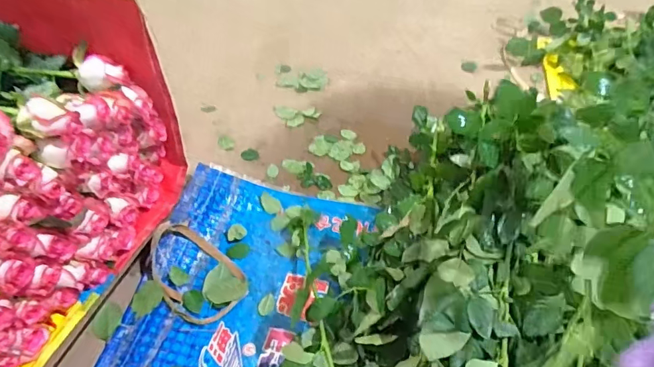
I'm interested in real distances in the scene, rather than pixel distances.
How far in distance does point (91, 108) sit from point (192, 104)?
533 millimetres

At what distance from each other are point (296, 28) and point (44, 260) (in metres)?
0.94

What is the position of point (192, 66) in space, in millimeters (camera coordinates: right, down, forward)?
(-342, -298, 1170)

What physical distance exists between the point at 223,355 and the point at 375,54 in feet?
2.72

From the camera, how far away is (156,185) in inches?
28.85

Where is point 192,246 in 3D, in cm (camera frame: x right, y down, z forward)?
(-22.5, 10.6, 77.2)

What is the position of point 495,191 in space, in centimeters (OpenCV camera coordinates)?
(22.4, 1.1, 61.0)

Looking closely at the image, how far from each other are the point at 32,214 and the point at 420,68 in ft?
2.94

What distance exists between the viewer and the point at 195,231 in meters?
0.78

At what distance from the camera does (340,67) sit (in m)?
1.16

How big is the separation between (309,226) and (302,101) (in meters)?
0.40

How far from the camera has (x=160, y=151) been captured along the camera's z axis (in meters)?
0.73

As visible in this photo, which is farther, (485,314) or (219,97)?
(219,97)

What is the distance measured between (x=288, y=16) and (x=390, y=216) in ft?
2.71

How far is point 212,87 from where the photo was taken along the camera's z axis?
1.13 m

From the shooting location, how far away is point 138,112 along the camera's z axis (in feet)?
2.04

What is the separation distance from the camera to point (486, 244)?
0.60 meters

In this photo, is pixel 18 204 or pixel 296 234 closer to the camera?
pixel 18 204

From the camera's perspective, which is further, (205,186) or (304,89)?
(304,89)

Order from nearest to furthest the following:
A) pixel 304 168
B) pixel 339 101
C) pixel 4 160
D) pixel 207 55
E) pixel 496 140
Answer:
pixel 4 160, pixel 496 140, pixel 304 168, pixel 339 101, pixel 207 55

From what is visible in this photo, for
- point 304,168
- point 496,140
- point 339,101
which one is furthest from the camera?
point 339,101

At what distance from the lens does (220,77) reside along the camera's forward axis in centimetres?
114.8

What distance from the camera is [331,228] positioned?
0.81 metres
